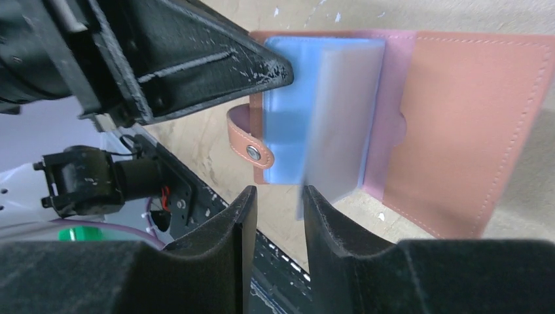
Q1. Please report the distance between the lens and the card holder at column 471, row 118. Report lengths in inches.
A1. 5.1 in

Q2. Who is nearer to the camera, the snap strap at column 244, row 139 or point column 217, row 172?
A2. The snap strap at column 244, row 139

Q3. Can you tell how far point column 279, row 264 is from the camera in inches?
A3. 12.1 in

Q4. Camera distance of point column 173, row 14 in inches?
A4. 5.4 in

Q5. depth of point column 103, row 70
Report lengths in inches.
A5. 5.5 in

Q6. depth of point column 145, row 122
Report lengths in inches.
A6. 6.0 in

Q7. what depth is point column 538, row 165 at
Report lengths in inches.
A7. 6.2 in

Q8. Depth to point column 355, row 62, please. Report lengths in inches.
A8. 5.8 in

